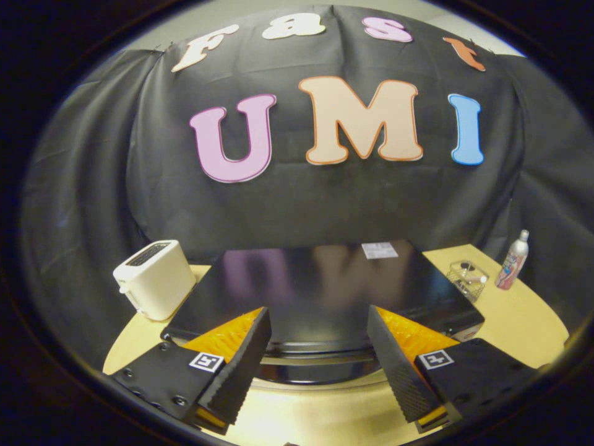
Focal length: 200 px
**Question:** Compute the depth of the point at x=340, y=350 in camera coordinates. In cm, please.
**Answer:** 12.8 cm

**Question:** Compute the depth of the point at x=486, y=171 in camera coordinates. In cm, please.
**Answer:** 48.5 cm

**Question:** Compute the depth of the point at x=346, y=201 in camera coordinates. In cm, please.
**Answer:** 58.1 cm

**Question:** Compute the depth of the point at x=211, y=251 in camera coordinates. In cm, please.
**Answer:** 68.4 cm

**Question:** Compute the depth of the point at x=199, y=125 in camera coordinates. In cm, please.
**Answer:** 52.2 cm

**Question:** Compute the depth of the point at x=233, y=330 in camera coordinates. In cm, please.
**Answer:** 10.2 cm

